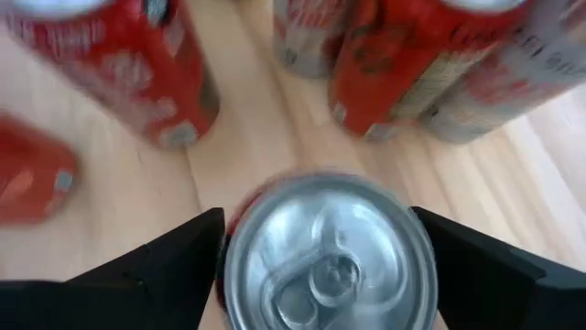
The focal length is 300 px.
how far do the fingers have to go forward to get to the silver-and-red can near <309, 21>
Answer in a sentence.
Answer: That'd be 93 millimetres.
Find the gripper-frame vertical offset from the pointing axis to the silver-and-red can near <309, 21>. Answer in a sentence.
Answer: You'd move 74 millimetres up.
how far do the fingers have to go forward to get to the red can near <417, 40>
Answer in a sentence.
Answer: That'd be 30 millimetres.
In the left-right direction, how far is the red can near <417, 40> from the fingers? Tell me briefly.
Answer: Probably 39 millimetres to the right.
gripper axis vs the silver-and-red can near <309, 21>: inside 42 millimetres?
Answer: No
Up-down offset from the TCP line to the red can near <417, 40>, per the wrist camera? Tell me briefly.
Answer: 62 millimetres up relative to the gripper axis.
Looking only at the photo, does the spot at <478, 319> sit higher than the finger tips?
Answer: No.
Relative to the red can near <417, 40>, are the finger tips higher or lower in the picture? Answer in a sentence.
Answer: The finger tips are lower in the picture.
